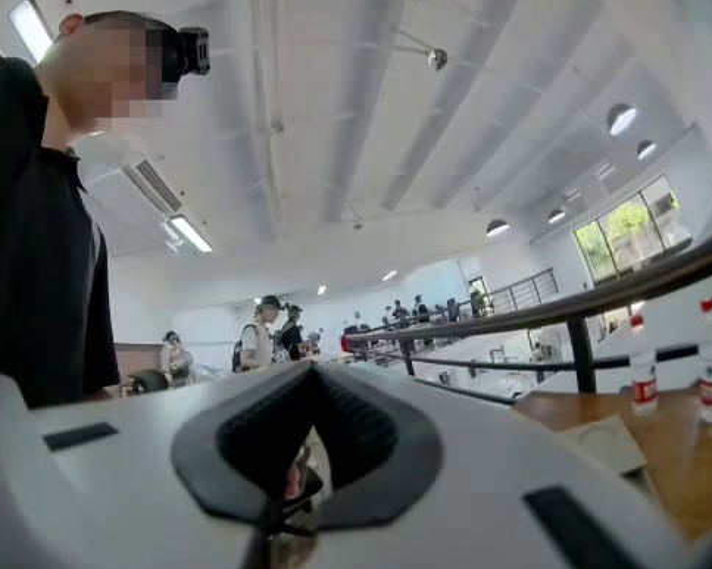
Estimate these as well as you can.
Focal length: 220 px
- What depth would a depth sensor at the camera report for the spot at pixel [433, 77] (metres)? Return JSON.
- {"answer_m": 2.12}
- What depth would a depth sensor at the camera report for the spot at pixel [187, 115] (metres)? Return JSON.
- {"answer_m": 1.41}
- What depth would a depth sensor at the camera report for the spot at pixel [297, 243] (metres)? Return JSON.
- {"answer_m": 4.53}
